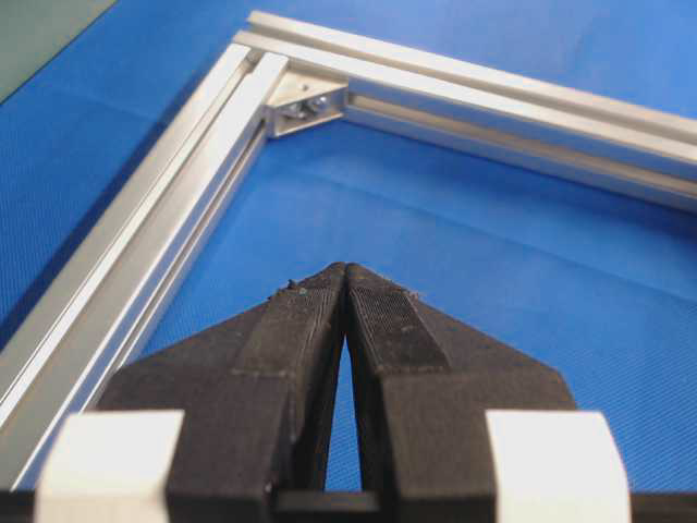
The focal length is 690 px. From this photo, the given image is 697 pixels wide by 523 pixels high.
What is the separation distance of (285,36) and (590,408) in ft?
0.670

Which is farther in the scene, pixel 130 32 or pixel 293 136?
pixel 130 32

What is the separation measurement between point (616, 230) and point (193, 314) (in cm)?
18.1

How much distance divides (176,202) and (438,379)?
19.5 centimetres

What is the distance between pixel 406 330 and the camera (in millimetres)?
96

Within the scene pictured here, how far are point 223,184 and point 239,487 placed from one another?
0.757 feet

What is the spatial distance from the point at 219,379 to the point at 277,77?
243 millimetres

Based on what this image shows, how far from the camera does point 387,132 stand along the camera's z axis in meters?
0.323

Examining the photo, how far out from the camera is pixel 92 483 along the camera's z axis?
61 millimetres

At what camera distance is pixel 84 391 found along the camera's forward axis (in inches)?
8.16

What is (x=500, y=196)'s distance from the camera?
0.303 m

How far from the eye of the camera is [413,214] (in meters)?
0.294

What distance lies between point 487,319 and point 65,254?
6.45 inches

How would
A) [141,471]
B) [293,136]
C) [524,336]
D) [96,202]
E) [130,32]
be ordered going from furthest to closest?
1. [130,32]
2. [293,136]
3. [96,202]
4. [524,336]
5. [141,471]

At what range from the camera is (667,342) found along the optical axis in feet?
0.862

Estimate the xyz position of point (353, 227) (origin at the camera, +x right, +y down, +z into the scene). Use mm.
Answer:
(7, -12, 287)

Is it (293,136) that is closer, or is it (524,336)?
(524,336)

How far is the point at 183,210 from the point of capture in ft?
0.819

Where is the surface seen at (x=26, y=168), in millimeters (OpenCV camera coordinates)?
(-132, -38, 295)

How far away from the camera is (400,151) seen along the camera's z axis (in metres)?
0.316

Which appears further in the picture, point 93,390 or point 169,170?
point 169,170

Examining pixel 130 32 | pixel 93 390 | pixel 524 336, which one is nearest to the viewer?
pixel 93 390

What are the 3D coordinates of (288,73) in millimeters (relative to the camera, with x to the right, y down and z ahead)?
(-21, -82, 307)
